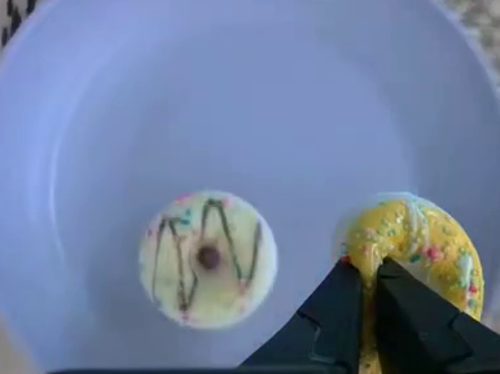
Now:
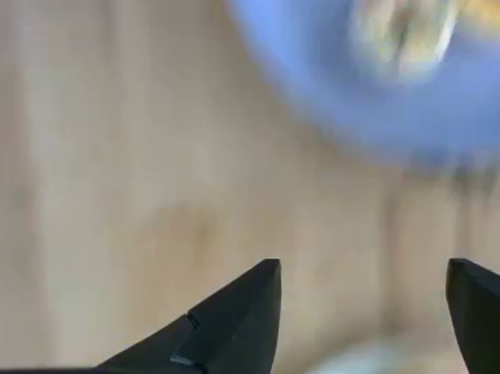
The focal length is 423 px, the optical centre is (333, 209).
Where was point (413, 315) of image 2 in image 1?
out of view
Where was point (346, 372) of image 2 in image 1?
out of view
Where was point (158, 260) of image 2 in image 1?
out of view
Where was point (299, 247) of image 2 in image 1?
out of view
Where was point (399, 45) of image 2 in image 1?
[198, 280]
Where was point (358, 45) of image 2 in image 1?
[142, 273]
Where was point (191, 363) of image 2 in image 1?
on the gripper
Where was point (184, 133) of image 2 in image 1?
out of view
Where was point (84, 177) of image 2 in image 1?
out of view
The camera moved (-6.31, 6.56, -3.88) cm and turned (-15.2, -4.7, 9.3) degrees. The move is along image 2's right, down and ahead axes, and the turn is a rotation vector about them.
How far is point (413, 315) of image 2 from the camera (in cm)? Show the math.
Same point in image 1: out of view, so can't triangulate
Depth by eye ~ 23.1 cm
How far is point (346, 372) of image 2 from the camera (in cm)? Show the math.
Same point in image 1: out of view, so can't triangulate
Depth by eye ~ 21.2 cm
